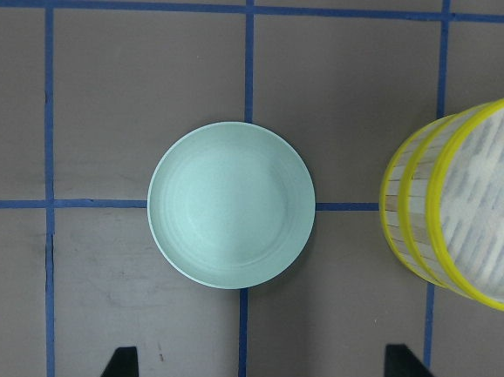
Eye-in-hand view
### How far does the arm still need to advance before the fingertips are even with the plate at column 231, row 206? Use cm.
35cm

